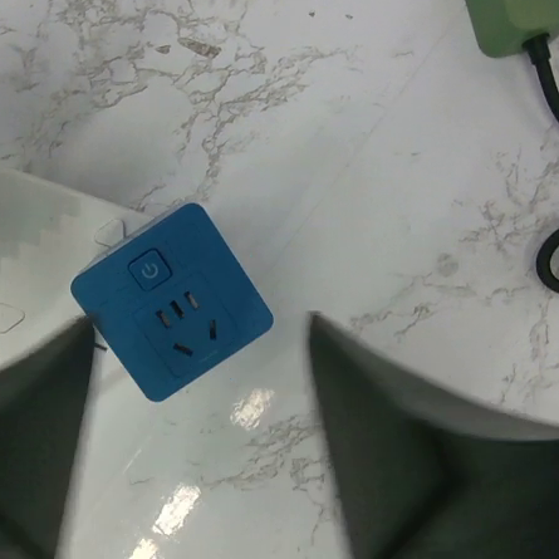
With the gripper as reference, the plug seen at (x=168, y=298) sits to the left.
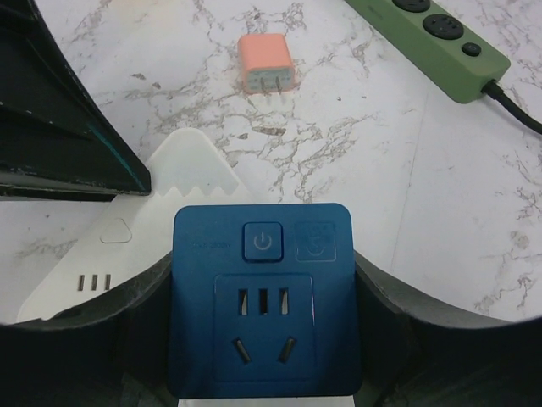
With the gripper as reference, the white power strip sits to the left.
